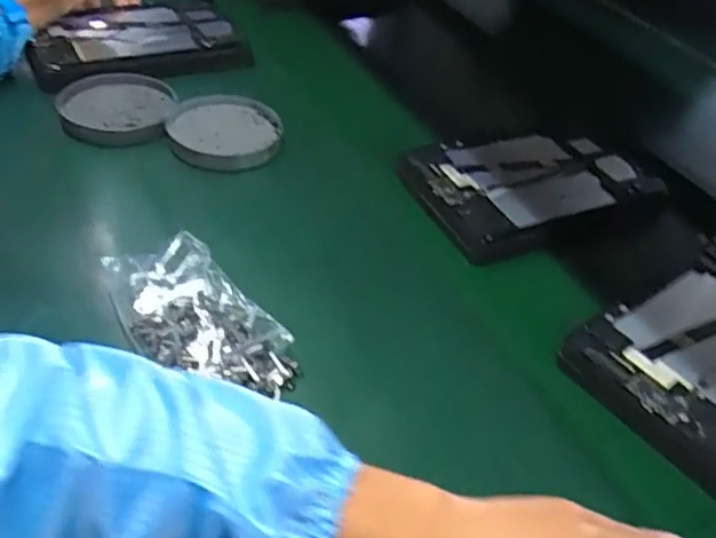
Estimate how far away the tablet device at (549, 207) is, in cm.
65.8
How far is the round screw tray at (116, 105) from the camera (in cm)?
68.8
